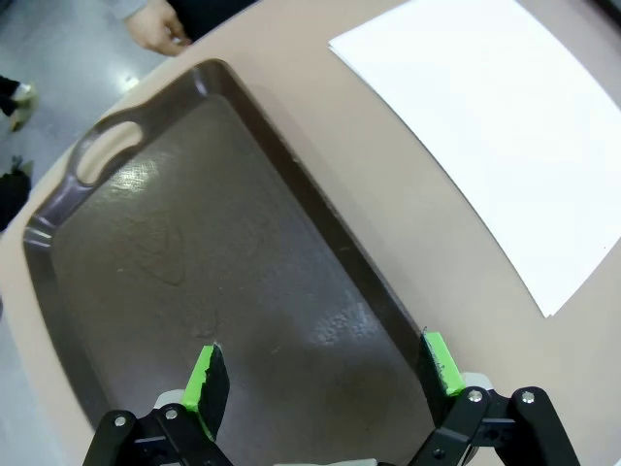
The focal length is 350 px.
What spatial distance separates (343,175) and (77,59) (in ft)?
6.90

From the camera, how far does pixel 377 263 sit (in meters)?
0.25

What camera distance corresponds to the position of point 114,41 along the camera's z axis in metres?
1.49

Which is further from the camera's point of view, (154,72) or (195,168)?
(154,72)

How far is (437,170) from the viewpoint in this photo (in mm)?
255

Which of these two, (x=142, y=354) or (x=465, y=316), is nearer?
(x=465, y=316)

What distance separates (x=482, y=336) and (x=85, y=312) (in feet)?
1.11

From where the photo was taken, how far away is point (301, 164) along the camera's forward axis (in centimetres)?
23.9

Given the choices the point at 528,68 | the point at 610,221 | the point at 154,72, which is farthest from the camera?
the point at 154,72

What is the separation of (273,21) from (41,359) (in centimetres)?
43.1

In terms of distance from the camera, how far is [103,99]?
4.651ft

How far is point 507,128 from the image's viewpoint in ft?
0.82

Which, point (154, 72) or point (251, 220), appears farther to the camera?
point (154, 72)

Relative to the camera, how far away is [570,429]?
202mm

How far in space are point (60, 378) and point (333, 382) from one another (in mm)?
281

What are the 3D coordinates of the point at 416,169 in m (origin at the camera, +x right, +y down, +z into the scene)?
(0.082, -0.051, 0.257)

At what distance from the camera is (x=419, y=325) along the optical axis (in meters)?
0.24

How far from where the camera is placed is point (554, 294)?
22.5cm

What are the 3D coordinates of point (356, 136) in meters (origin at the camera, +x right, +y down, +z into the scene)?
(0.037, -0.079, 0.269)

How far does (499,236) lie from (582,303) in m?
0.10

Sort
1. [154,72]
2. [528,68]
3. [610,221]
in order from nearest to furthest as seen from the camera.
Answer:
[610,221]
[528,68]
[154,72]

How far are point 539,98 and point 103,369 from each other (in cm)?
46.4

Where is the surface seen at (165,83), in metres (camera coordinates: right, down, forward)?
(-0.144, -0.152, 0.307)
